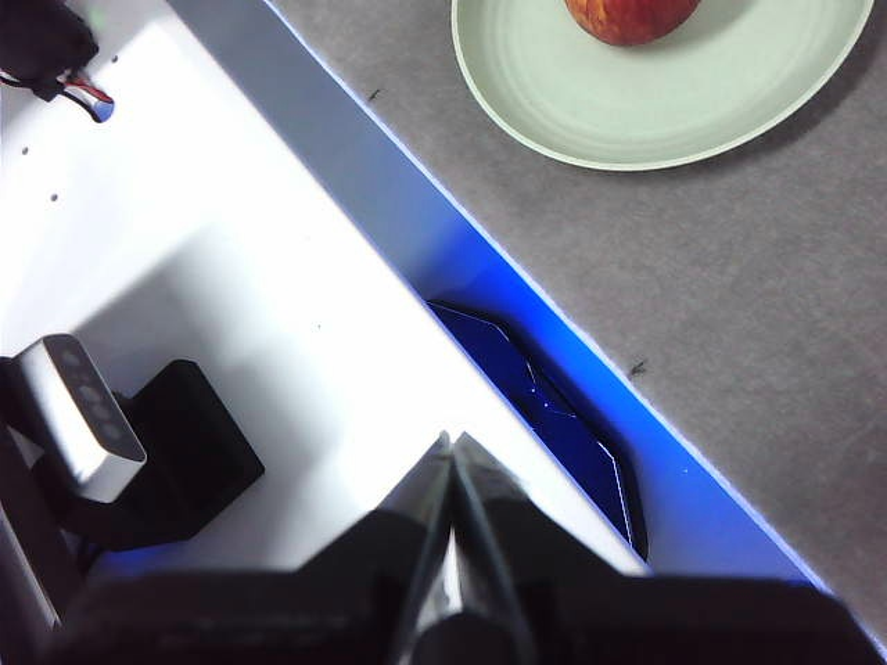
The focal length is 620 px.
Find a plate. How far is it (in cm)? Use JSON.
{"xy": [667, 96], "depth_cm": 31.8}
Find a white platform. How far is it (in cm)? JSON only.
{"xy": [208, 276], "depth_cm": 38.5}
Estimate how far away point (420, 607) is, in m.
0.09
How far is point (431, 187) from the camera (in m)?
0.36
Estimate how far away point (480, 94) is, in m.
0.33
